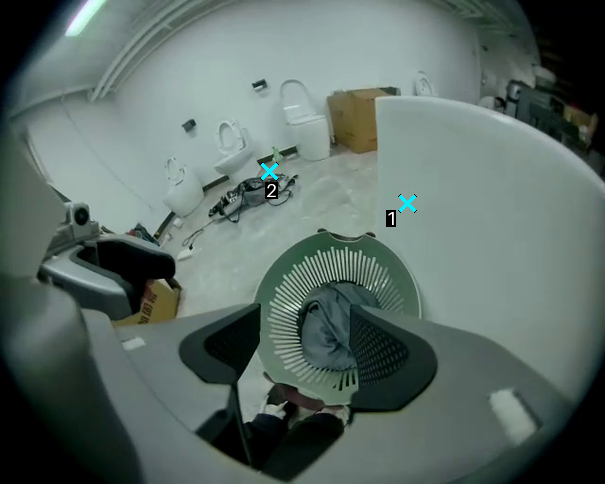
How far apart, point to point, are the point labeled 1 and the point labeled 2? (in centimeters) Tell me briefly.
175.4 centimeters or so.

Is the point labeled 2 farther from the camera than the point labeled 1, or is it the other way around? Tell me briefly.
The point labeled 2 is further.

